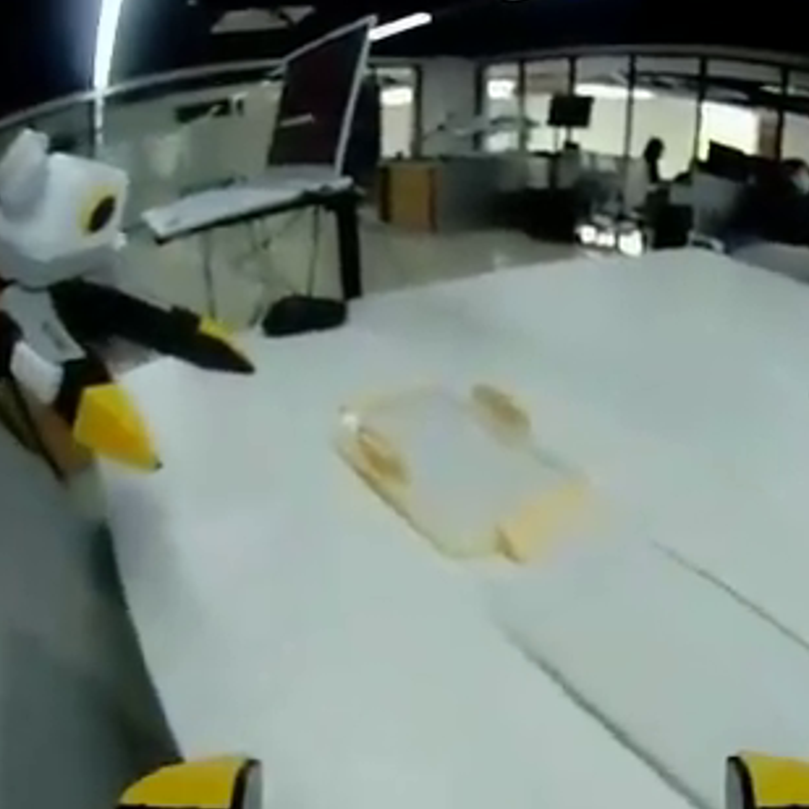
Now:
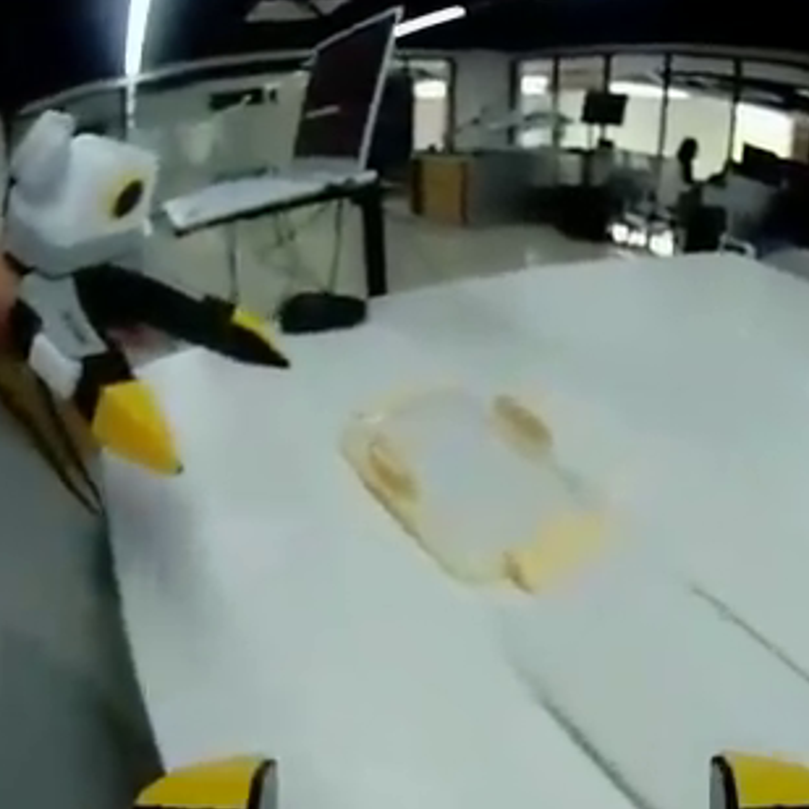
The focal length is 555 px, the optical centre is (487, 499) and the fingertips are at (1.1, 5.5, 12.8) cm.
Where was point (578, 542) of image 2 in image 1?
[562, 519]
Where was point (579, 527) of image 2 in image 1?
[562, 506]
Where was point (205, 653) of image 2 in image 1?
[194, 645]
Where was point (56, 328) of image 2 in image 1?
[37, 337]
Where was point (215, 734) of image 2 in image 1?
[217, 720]
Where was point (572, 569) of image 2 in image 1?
[558, 543]
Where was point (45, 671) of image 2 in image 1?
[48, 668]
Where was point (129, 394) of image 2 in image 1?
[109, 395]
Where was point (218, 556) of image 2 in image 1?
[200, 551]
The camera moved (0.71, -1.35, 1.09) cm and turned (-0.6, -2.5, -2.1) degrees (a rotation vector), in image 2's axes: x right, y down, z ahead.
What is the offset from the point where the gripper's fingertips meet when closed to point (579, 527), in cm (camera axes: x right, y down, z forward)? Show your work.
Same point in image 1: (562, 506)
Lens distortion: small
With the camera's turn undone = (562, 506) rotated by (0.6, 2.5, 2.1) degrees = (587, 503)
Disparity in y = 503 − 527 = -24 px
Pixels from centre = 503 − 499 = 4 px
Depth = (focal length × move down − pixels from centre × move ahead) ÷ disparity = (555 × (-1.35) − 4 × 1.09) ÷ (-24) = (-749.25 − 4.36) ÷ (-24) = -753.61 ÷ (-24) = 31.4 cm
Right of the camera = (x − centre x) × depth ÷ focal length = (579 − 487) × 31.4 ÷ 555 = 5.2 cm
Down from the camera = (y − centre y) × depth ÷ focal length = (527 − 499) × 31.4 ÷ 555 = 1.6 cm
Offset = (right, down, depth) − fingertips = (5.2, 1.6, 31.4) − (1.1, 5.5, 12.8) = (4.1, -3.9, 18.6) cm
Between the fingers? no
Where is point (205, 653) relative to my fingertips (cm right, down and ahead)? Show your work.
Same point in image 1: (194, 645)
Lens distortion: too large to triangulate
Estimated depth ≈ 23.6 cm
Right of the camera ≈ -13.6 cm
Down from the camera ≈ 7.4 cm
Offset = (right, down, depth) − fingertips = (-13.6, 7.4, 23.6) − (1.1, 5.5, 12.8) = (-14.7, 1.9, 10.8) cm
Between the fingers? no
